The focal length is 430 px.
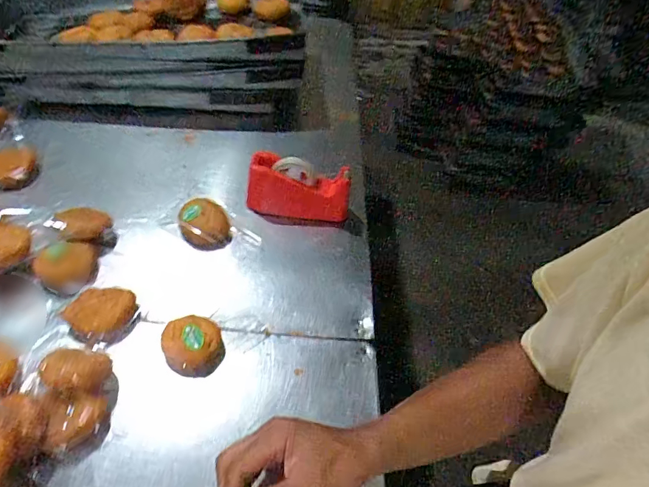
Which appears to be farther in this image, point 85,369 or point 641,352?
point 85,369

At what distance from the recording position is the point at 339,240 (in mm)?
865

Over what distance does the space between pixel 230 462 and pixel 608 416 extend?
10.51 inches

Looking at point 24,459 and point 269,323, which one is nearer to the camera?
point 24,459

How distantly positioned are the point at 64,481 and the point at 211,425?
0.194 m

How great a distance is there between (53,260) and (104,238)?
89 mm

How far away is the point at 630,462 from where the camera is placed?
0.259 metres

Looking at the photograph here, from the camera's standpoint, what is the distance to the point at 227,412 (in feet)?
2.083

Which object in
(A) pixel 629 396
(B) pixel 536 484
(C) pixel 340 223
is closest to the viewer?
(A) pixel 629 396

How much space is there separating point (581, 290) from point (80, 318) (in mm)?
645

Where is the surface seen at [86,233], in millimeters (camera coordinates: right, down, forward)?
(-431, -18, 749)

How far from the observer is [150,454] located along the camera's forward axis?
575mm

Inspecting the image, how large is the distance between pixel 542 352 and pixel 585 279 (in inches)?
3.46

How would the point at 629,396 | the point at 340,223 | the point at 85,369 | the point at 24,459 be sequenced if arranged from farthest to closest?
the point at 340,223 → the point at 85,369 → the point at 24,459 → the point at 629,396

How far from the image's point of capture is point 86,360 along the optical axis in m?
0.604

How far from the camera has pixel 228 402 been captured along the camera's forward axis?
643 millimetres

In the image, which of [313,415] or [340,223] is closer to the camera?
[313,415]

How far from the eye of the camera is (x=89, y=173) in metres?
0.918

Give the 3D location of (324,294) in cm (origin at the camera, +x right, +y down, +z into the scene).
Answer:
(-0.2, 9.1, 78.1)

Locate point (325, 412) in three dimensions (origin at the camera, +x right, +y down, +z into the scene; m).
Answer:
(0.000, 0.257, 0.662)

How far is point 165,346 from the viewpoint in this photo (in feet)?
2.103

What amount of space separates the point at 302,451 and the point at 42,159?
85.8 centimetres

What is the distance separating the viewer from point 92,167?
0.909 metres
